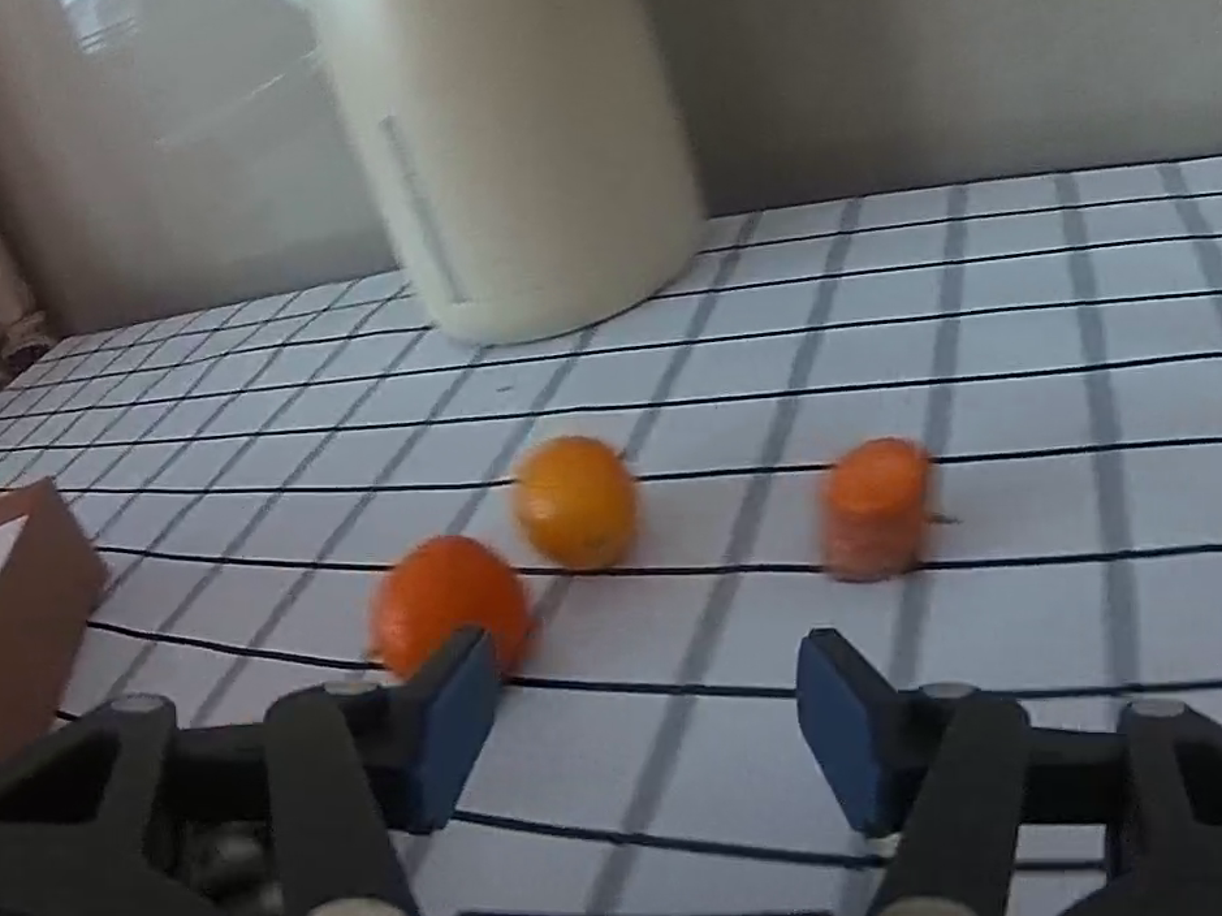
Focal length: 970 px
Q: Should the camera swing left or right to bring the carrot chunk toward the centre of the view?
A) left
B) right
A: B) right
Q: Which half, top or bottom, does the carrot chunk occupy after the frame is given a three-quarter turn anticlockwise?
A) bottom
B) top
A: A) bottom
